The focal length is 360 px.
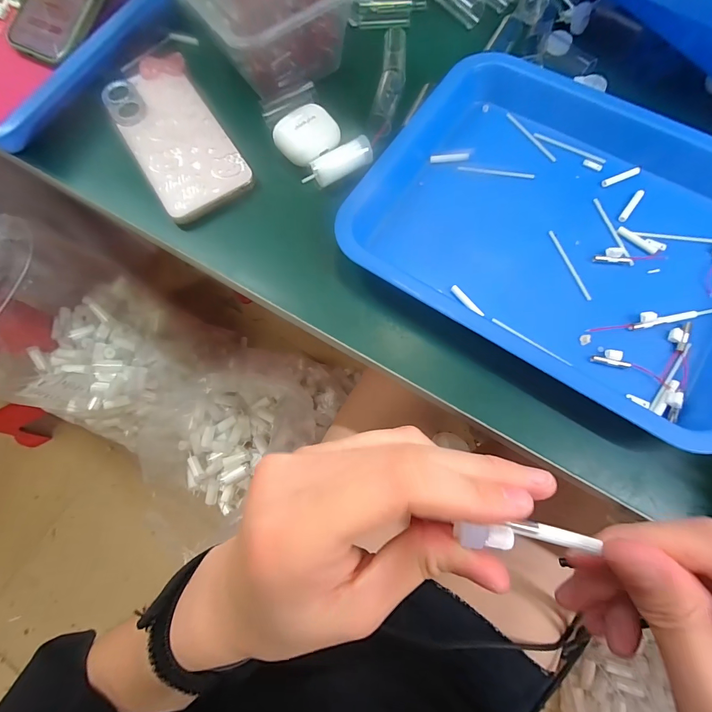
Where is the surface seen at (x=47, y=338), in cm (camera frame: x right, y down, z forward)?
(-63.7, -3.3, 75.0)

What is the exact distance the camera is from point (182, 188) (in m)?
0.30

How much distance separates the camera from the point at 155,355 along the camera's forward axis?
0.67 metres

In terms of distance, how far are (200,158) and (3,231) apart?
0.47 m

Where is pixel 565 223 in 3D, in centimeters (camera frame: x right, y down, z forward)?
(16.0, -10.0, 28.0)

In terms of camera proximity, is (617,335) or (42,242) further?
(42,242)

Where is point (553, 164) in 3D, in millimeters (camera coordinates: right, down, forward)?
(159, -153, 297)

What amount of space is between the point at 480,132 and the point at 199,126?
23.8 centimetres

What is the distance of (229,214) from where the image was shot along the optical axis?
1.018 ft

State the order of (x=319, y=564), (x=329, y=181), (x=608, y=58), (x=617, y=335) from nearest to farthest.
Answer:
(x=319, y=564) < (x=617, y=335) < (x=329, y=181) < (x=608, y=58)

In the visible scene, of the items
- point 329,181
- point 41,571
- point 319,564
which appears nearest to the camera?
point 319,564

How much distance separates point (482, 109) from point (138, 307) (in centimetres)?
70.6

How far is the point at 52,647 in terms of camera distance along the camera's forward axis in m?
0.22

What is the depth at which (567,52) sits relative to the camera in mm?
335

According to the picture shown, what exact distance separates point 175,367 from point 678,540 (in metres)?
0.74

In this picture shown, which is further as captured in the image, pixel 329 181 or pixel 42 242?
pixel 42 242

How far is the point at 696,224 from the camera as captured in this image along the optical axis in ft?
0.94

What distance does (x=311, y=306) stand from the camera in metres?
0.30

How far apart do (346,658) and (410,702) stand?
0.06 m

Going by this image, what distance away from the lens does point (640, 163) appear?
0.941 ft

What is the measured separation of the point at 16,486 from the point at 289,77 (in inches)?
47.14

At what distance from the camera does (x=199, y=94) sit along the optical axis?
1.071 feet

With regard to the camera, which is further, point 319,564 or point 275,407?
point 275,407
